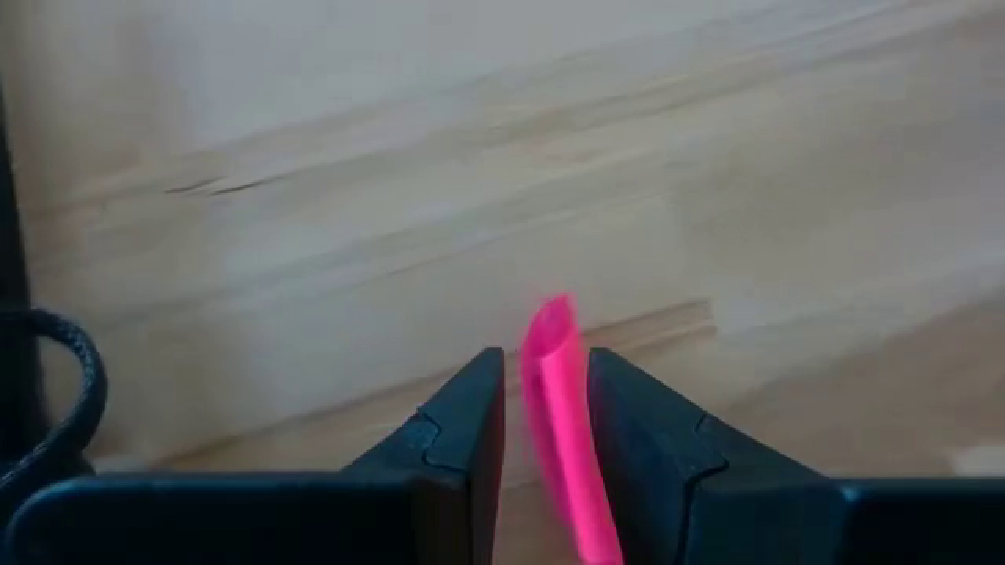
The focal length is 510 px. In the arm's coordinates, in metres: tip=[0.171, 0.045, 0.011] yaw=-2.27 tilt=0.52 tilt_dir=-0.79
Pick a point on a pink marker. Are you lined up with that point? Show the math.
Pink marker: pixel (553, 355)
Spot straight below the gripper: (544, 375)
Offset right in the picture ≈ 0.003 m
Offset up in the picture ≈ 0.005 m
Picture right, in the arm's axes = (cos(yaw), sin(yaw)) = (cos(-2.27), sin(-2.27)) = (-0.644, -0.765)
Picture up, in the arm's axes = (-sin(yaw), cos(yaw)) = (0.765, -0.644)
Move = offset right × picture right + offset up × picture up = 0.003 × (-0.644, -0.765) + 0.005 × (0.765, -0.644) = (0.002, -0.006) m
Goal = tip + move = (0.171, 0.045) + (0.002, -0.006) = (0.173, 0.039) m
Distance to move = √(0.002² + (-0.006)²) = 0.006 m
Lined up (within 0.02 m)? 0.006 < 0.02, so yes
